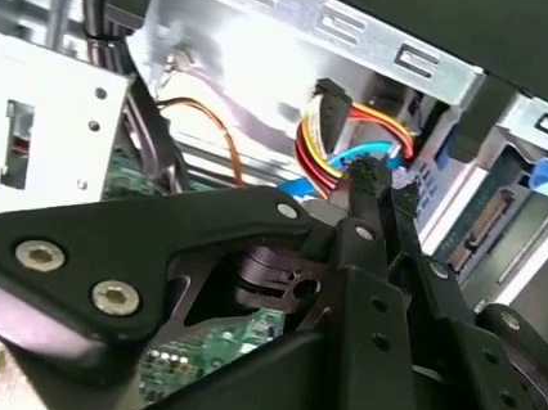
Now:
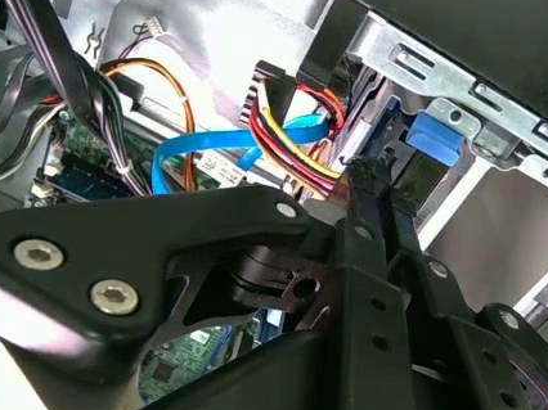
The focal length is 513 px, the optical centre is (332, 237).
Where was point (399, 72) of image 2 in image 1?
[539, 136]
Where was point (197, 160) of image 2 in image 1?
hidden
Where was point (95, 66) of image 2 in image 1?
hidden
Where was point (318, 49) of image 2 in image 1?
[468, 126]
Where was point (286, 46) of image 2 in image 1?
[319, 65]
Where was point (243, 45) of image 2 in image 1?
[275, 69]
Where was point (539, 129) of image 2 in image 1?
out of view
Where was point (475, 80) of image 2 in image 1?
out of view
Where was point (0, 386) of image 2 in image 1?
on the gripper
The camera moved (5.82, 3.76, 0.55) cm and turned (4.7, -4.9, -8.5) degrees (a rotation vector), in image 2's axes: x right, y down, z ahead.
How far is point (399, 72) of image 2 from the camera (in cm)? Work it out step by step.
In image 1: (539, 136)
Lens distortion: small
With the camera's turn undone = (539, 136) rotated by (-4.7, 4.9, 8.5) degrees = (599, 212)
Parallax in x = 599 - 399 = 200 px
Pixels from centre = 599 - 332 = 267 px
Depth = (focal length * move right - pixels from centre * move ahead) / parallax = (513 * 5.82 - 267 * 0.55) / 200 = (2985.66 - 146.85) / 200 = 2838.81 / 200 = 14.2 cm
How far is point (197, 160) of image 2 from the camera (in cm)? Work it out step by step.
In image 1: hidden, so can't triangulate
Depth by eye: about 28.9 cm
